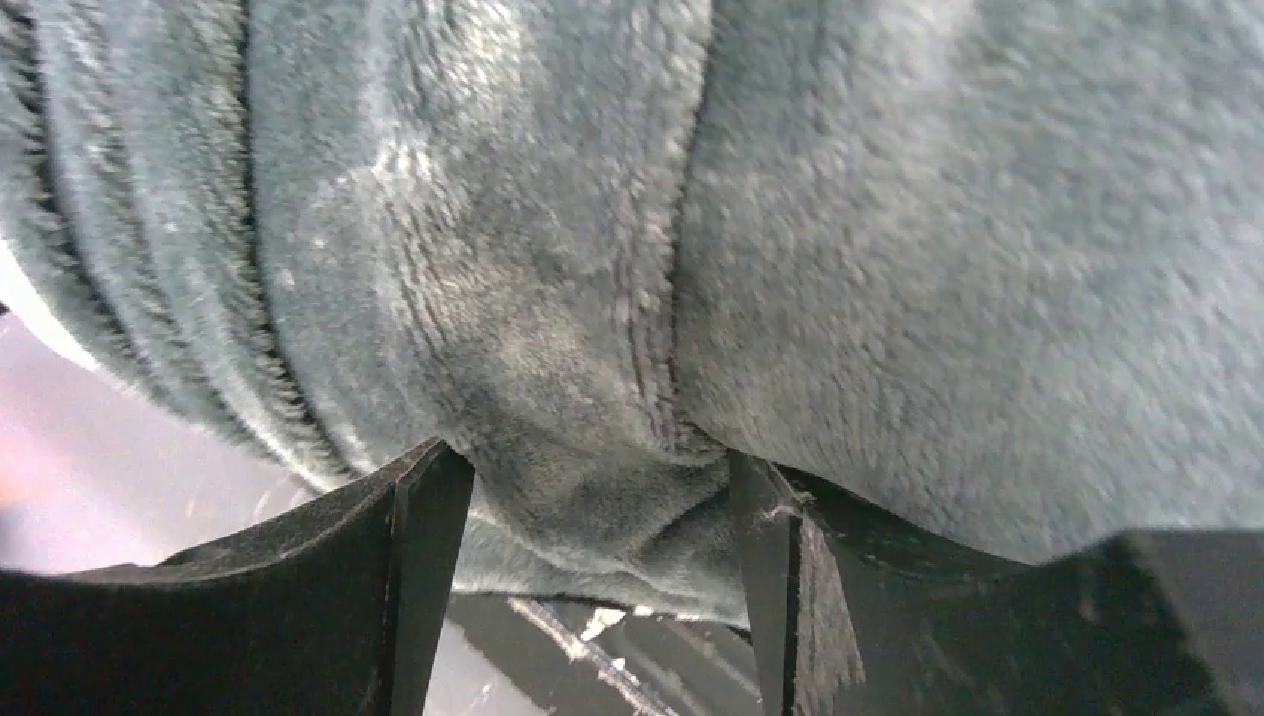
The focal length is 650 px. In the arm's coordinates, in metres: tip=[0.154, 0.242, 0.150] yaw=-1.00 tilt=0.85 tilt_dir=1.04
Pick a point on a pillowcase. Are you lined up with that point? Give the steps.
Pillowcase: at (924, 224)
Spot straight below the gripper: (599, 441)
Offset right in the picture ≈ 0.068 m
Offset up in the picture ≈ 0.044 m
Picture right, in the arm's axes = (cos(yaw), sin(yaw)) = (cos(-1.00), sin(-1.00)) = (0.540, -0.841)
Picture up, in the arm's axes = (-sin(yaw), cos(yaw)) = (0.841, 0.540)
Move = offset right · picture right + offset up · picture up = 0.068 · (0.540, -0.841) + 0.044 · (0.841, 0.540) = (0.074, -0.033) m
Goal = tip + move = (0.154, 0.242) + (0.074, -0.033) = (0.228, 0.209) m
Length of the move = √(0.074² + (-0.033)²) = 0.081 m
Lined up (within 0.02 m)? 0.081 ≥ 0.02, so no
